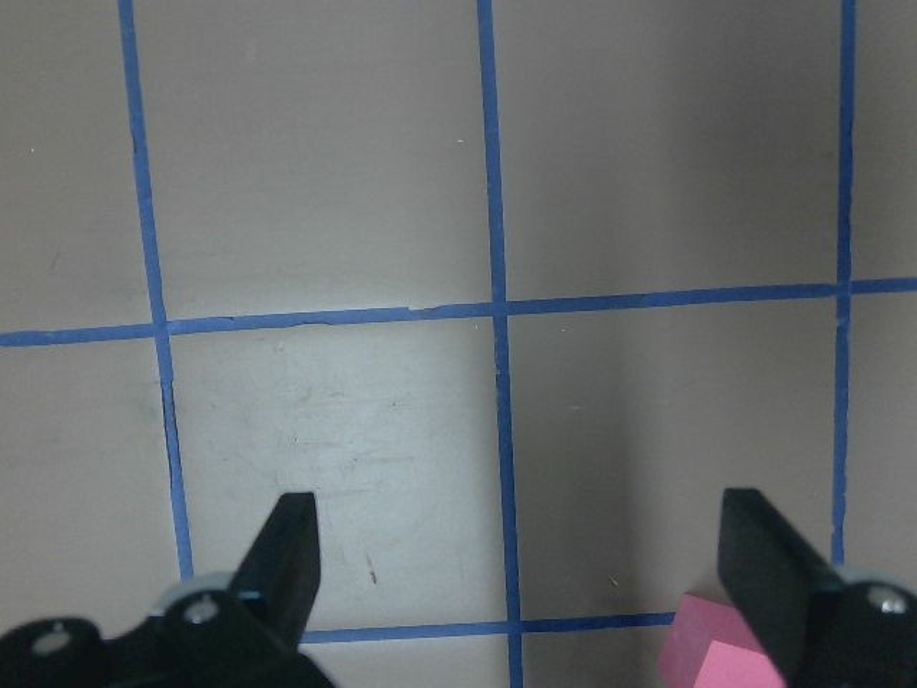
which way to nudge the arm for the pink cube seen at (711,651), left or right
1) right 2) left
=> 1
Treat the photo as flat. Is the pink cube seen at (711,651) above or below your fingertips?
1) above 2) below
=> 2
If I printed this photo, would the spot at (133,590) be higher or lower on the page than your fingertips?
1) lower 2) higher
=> 1
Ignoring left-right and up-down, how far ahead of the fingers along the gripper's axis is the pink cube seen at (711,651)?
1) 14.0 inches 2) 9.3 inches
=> 2
